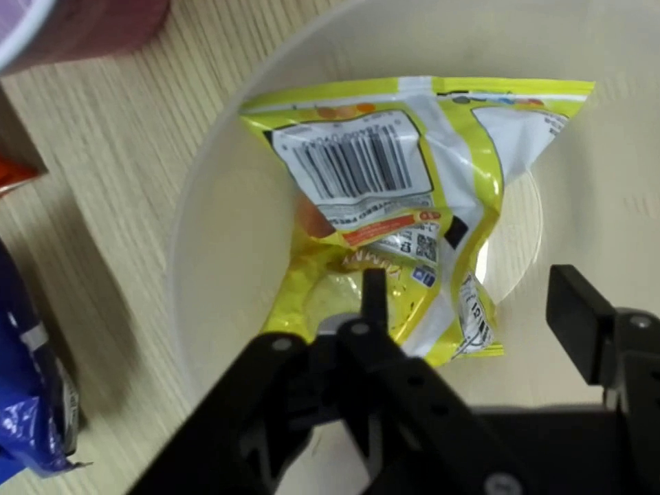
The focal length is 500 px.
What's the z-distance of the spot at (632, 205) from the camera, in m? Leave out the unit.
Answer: 0.211
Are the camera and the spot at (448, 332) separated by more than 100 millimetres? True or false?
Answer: true
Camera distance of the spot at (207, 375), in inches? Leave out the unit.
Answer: 7.0
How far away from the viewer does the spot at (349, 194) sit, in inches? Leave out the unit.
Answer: 6.7
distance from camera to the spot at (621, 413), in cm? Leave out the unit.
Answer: 9.0
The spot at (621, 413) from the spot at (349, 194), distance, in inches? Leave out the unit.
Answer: 4.1
